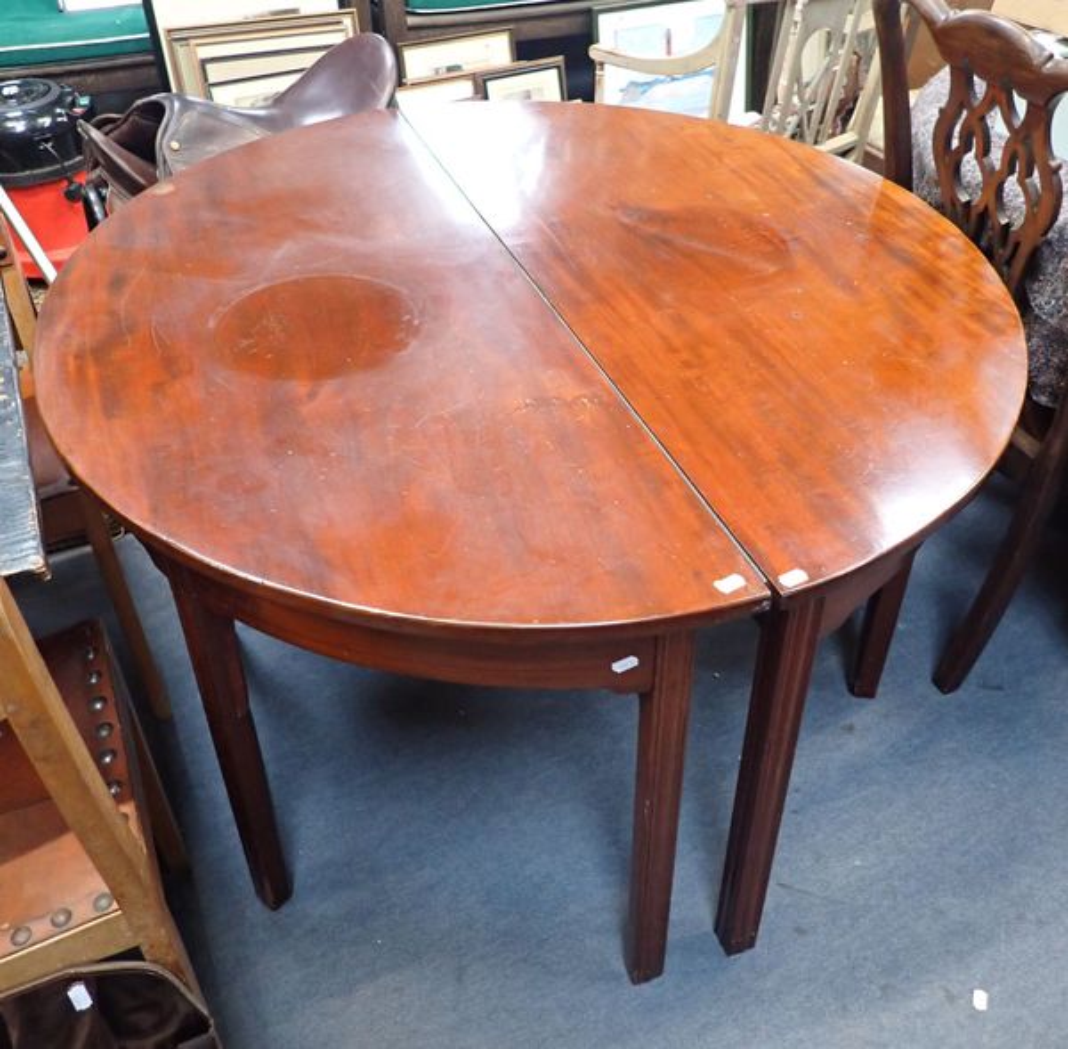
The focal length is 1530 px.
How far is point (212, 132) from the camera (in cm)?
255.0
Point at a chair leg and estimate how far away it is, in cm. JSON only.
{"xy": [125, 608], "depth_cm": 214.5}
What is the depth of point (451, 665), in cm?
156.1
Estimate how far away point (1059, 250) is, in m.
2.04
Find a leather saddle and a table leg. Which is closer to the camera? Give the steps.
Leather saddle: at (225, 125), depth ≈ 257.9 cm
Table leg: at (766, 766), depth ≈ 172.9 cm
Comparison: 172.9 < 257.9
Answer: table leg
